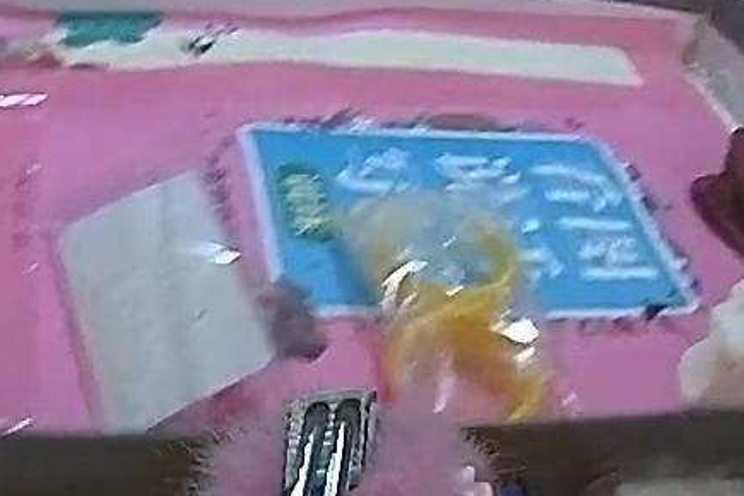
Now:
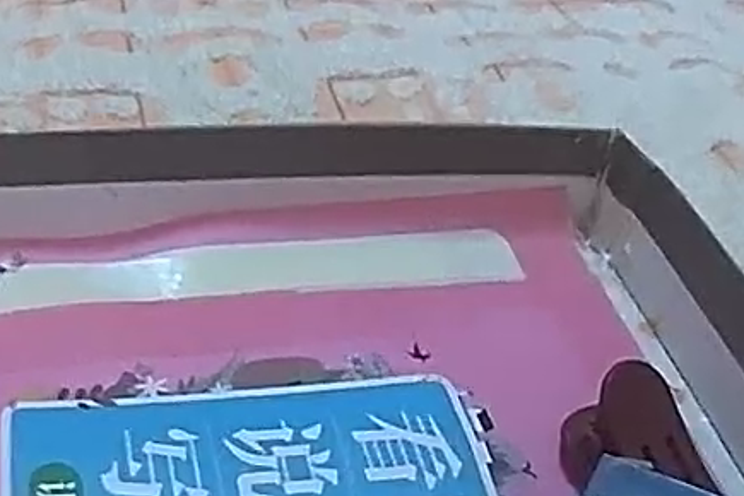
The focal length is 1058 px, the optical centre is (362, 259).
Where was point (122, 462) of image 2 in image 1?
[352, 168]
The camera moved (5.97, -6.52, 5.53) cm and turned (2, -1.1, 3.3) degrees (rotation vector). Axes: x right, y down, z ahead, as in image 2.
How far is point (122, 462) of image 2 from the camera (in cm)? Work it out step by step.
In image 1: (352, 168)
Lens distortion: too large to triangulate
Depth by eye ~ 24.9 cm
